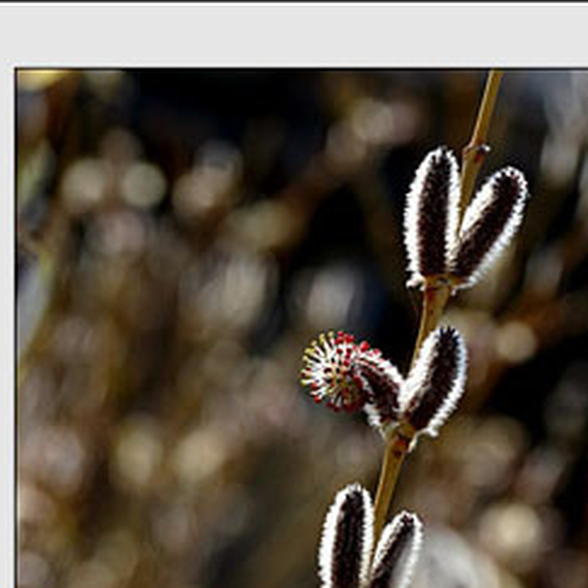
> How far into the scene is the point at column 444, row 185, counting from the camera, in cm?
42.8 cm from the camera.
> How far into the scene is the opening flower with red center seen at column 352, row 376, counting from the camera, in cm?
43.5 cm from the camera.
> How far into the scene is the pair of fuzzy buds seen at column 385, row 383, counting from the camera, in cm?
42.8 cm from the camera.
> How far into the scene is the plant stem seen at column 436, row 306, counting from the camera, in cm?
43.2 cm from the camera.
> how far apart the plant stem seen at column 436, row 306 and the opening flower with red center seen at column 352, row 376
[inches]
My estimate is 0.9 in.
